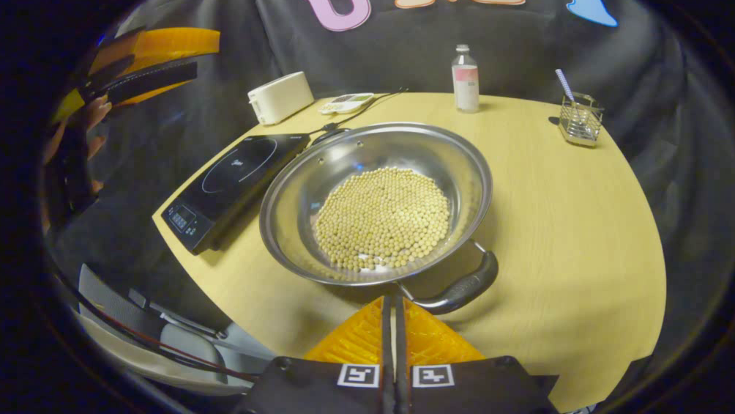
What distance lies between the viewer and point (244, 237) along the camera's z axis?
0.349 m

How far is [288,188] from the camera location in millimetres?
314

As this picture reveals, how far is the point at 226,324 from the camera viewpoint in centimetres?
93.5

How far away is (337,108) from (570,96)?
2.025 ft

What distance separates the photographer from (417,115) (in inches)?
20.81

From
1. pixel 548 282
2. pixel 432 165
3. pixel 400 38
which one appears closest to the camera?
pixel 548 282

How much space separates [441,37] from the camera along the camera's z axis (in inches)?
19.04

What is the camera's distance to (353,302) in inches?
9.25

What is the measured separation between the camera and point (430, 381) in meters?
0.058

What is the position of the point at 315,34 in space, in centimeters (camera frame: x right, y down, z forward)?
(-21.9, -72.3, 63.8)

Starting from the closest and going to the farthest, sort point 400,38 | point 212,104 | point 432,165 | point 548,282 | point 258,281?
1. point 548,282
2. point 258,281
3. point 432,165
4. point 400,38
5. point 212,104

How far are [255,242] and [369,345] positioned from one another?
11.81 inches

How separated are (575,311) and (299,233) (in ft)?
1.125

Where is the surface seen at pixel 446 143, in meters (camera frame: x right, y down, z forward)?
(0.105, -0.096, 0.293)

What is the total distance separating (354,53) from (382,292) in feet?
2.704

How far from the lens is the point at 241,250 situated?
330mm

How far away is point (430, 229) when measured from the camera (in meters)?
0.274

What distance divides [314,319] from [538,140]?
510mm

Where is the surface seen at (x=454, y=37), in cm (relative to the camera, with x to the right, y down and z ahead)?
(22.9, -54.9, 46.4)

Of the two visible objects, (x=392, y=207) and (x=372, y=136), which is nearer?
(x=392, y=207)

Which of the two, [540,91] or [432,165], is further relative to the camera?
[540,91]

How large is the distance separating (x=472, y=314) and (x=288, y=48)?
111.2 cm

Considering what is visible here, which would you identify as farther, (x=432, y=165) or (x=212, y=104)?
(x=212, y=104)
